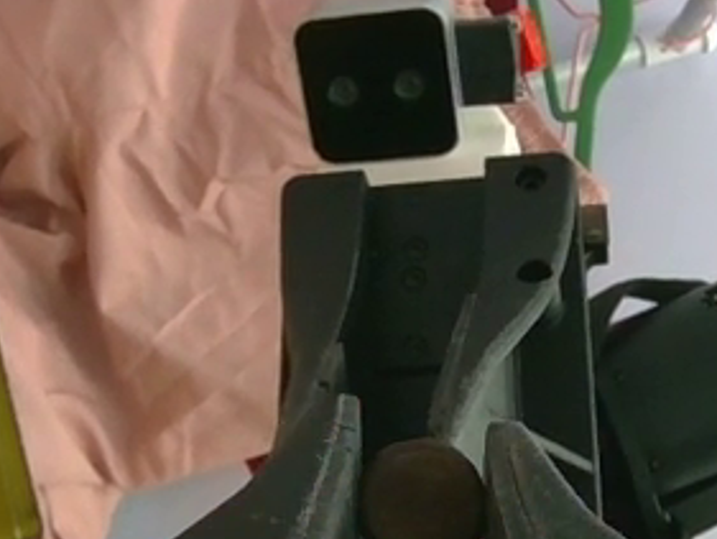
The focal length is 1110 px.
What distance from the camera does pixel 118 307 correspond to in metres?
0.700

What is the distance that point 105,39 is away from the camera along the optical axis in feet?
2.193

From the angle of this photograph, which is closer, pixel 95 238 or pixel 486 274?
pixel 486 274

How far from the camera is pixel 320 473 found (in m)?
0.114

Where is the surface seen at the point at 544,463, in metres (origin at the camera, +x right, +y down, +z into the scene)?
(0.020, 0.021, 0.118)

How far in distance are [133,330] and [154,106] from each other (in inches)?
5.53

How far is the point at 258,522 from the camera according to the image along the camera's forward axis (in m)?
0.100

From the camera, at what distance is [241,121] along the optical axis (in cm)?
69.8

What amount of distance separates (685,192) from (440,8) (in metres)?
0.624

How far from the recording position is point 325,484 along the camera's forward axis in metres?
0.111

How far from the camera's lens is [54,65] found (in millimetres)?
672

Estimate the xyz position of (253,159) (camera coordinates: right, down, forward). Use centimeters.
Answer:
(-6.5, -6.9, 70.4)

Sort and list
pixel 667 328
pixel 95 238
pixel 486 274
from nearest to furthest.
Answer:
1. pixel 486 274
2. pixel 667 328
3. pixel 95 238

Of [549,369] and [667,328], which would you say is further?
[667,328]

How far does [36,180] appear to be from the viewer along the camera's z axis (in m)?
0.693

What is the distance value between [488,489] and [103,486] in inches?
26.41

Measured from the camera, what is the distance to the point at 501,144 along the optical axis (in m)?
0.306

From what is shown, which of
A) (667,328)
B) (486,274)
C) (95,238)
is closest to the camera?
(486,274)

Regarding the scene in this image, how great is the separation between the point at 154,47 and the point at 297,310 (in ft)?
1.540

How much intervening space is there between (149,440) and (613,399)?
46.6 centimetres

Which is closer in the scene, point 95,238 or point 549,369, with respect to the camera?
point 549,369

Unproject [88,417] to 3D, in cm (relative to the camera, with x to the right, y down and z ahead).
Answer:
(-17.4, 9.6, 72.3)

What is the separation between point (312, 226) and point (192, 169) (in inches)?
17.61
